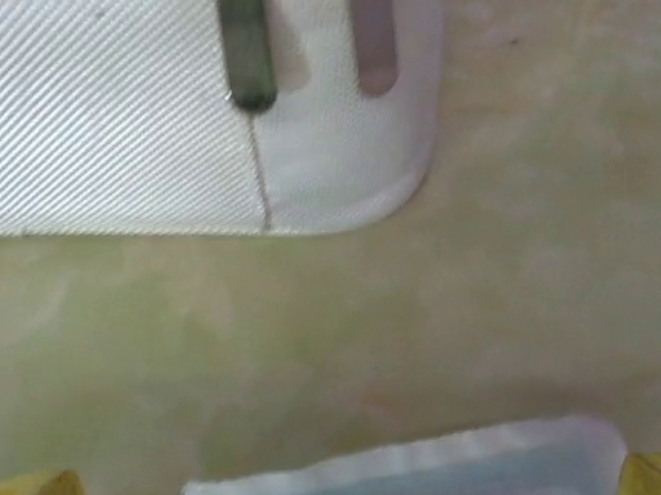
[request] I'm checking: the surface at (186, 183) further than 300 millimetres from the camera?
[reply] no
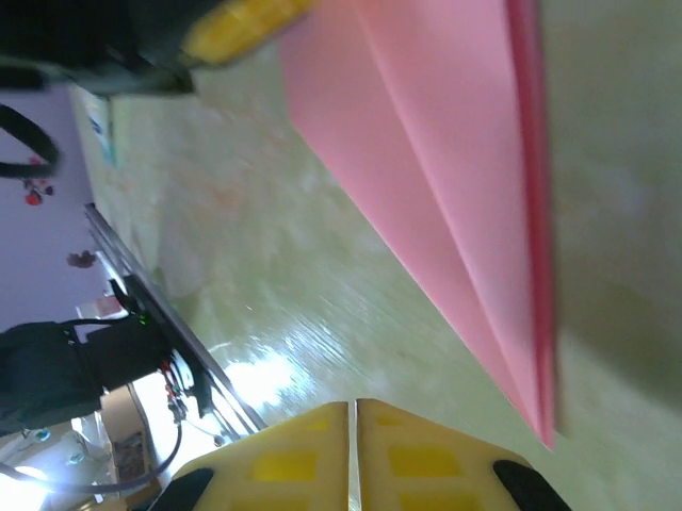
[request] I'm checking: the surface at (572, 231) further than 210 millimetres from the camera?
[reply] no
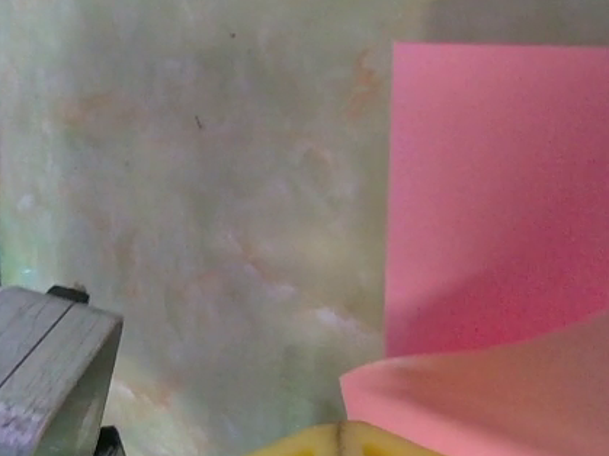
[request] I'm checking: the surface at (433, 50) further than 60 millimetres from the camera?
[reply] yes
